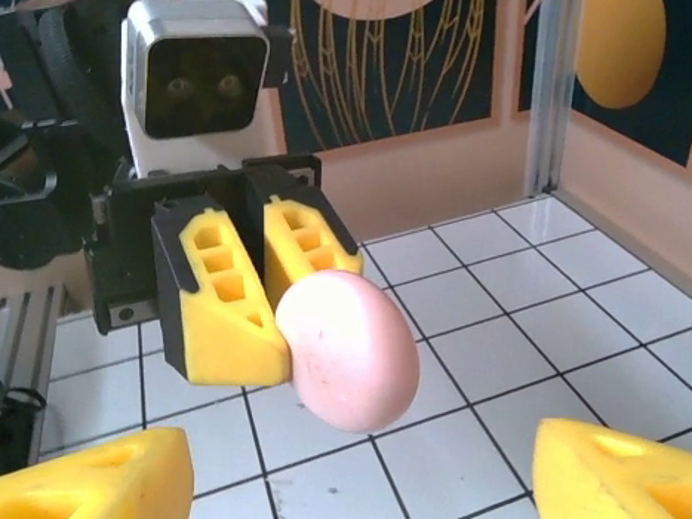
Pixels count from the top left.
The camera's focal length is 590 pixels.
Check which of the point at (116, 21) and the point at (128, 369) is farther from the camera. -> the point at (128, 369)
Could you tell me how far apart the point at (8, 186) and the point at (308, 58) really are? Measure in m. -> 0.513 m
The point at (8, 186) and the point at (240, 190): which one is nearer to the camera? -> the point at (240, 190)
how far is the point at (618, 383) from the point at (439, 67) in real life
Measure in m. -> 0.461 m
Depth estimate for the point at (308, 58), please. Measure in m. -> 0.727 m
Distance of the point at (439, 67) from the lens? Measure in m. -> 0.788 m
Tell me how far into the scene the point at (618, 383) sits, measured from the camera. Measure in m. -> 0.569 m
